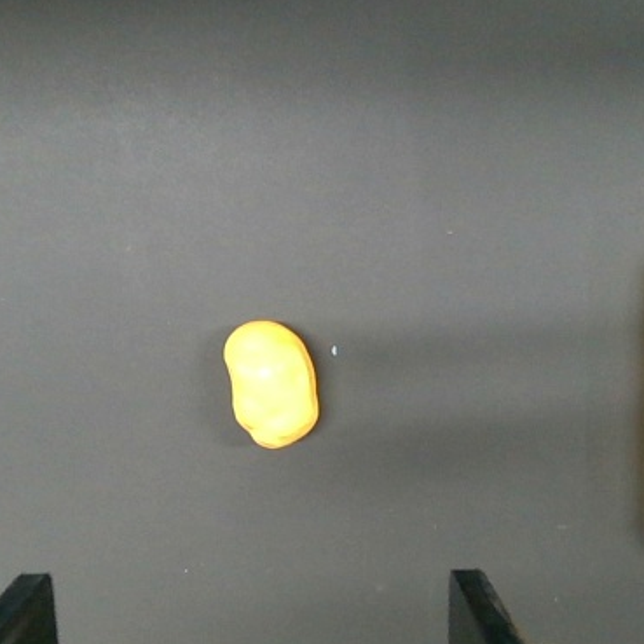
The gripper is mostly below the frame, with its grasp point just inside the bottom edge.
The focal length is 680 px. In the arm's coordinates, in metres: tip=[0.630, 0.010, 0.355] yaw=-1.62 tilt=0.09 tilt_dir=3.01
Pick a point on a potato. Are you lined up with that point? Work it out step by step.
Potato: at (271, 384)
Going straight down, the gripper lands at: (285, 372)
Error right in the image ≈ -0.010 m
Error up in the image ≈ -0.008 m
Image right, in the arm's axes = (cos(yaw), sin(yaw)) = (cos(-1.62), sin(-1.62)) = (-0.049, -0.999)
Image up, in the arm's axes = (-sin(yaw), cos(yaw)) = (0.999, -0.049)
Move = error right · image right + error up · image up = -0.010 · (-0.049, -0.999) + (-0.008) · (0.999, -0.049) = (-0.008, 0.010) m
New position = tip + move = (0.630, 0.010) + (-0.008, 0.010) = (0.622, 0.020) m
Distance to move = √((-0.008)² + 0.010²) = 0.013 m
Lined up (within 0.02 m)? 0.013 < 0.02, so yes
